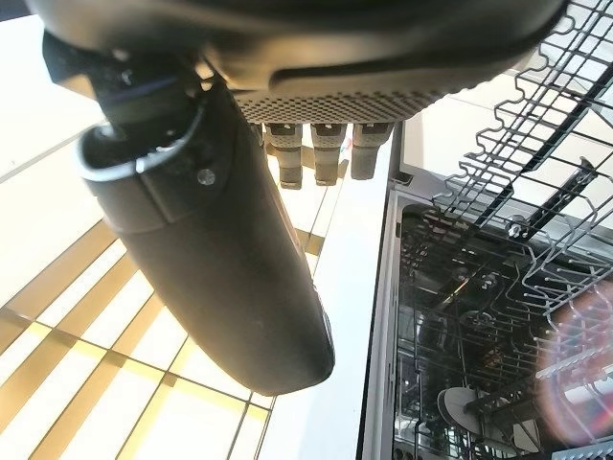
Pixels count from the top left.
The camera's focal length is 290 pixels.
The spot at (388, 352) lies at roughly 29 centimeters from the camera.
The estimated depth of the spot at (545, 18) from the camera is 5 centimeters.
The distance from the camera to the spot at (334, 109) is 7 centimeters.
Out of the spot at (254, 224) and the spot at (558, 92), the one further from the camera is the spot at (558, 92).
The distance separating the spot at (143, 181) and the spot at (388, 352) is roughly 29 centimeters.
